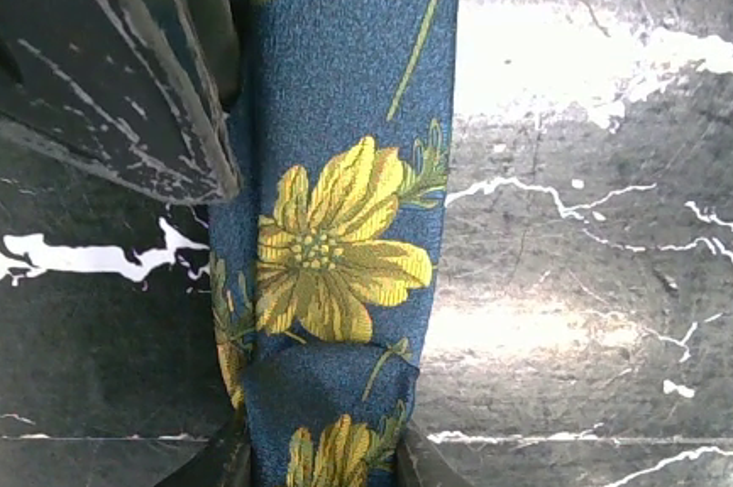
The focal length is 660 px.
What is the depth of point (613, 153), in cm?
13.6
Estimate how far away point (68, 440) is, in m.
0.152
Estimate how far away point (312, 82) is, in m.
0.114
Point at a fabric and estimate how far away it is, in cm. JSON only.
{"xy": [325, 247], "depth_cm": 12.7}
